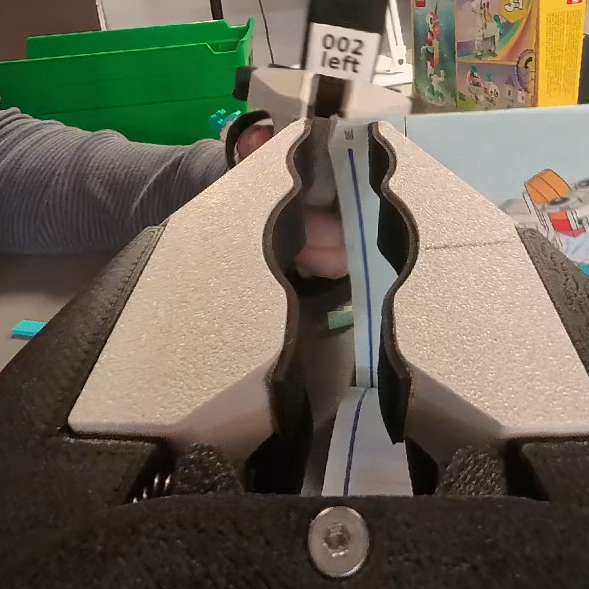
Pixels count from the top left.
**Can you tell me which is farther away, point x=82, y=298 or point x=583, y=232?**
point x=583, y=232

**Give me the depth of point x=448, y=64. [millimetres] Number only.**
464

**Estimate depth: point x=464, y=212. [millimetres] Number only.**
96

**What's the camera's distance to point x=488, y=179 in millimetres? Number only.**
149

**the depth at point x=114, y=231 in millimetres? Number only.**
341

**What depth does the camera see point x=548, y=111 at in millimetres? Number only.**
134

